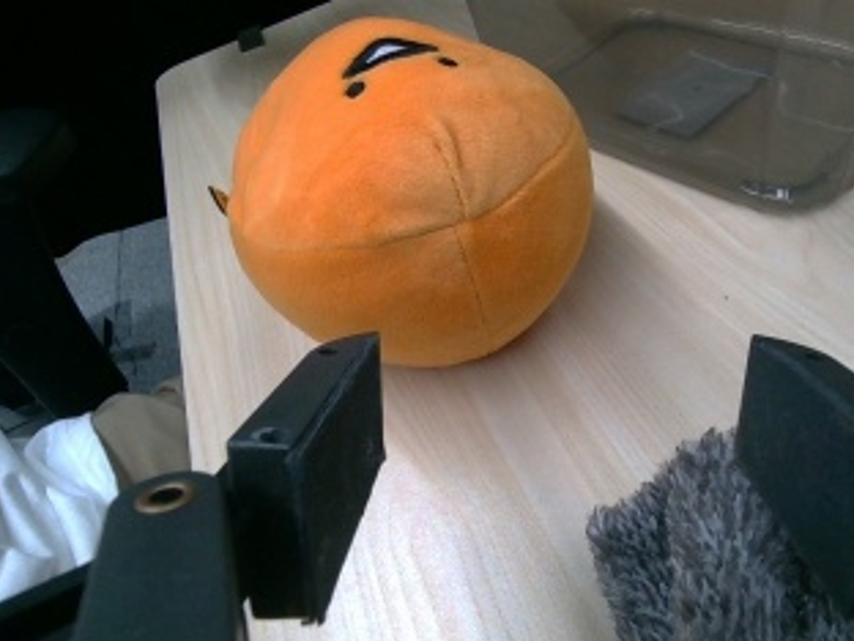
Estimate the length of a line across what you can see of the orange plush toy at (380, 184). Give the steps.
True span ~ 11.3 cm
Endpoints: (239, 138), (582, 252)
Span in pixels = sqrt((582 - 239)**2 + (252 - 138)**2) = 361 px
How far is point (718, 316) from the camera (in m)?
0.22
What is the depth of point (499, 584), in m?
0.17
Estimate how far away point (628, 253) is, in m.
0.25
